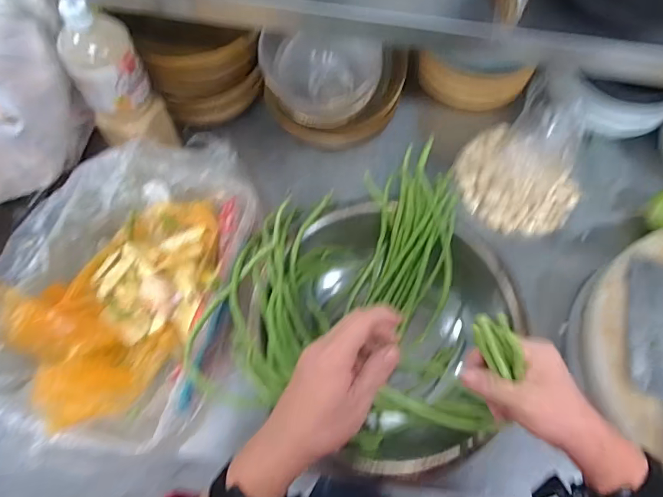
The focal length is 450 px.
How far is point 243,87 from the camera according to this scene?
0.79m

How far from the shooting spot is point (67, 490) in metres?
1.34

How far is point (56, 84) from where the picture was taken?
639mm

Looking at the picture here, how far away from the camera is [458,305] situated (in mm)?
679

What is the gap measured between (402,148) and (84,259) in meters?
0.58

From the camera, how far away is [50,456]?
49.3 centimetres

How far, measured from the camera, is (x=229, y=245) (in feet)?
1.98

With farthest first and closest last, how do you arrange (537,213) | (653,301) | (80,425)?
1. (537,213)
2. (653,301)
3. (80,425)

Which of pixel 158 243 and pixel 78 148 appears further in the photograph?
pixel 78 148

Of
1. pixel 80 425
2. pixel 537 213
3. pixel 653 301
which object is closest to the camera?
pixel 80 425

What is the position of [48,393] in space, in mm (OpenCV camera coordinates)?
(-300, 154, 493)

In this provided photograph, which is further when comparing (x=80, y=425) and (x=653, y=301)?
(x=653, y=301)

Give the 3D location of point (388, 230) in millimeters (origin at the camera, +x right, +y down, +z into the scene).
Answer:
(83, -27, 645)

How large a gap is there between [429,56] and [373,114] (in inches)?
6.22

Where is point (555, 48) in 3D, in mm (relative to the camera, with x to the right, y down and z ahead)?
(381, -340, 740)

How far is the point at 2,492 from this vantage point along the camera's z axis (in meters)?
1.33

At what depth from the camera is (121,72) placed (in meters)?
0.58

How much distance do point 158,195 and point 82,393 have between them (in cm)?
28.7

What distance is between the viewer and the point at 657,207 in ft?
2.37

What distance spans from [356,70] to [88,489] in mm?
1376

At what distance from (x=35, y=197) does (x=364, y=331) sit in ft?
1.80

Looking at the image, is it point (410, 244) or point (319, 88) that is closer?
point (410, 244)

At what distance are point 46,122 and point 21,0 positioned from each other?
167 millimetres
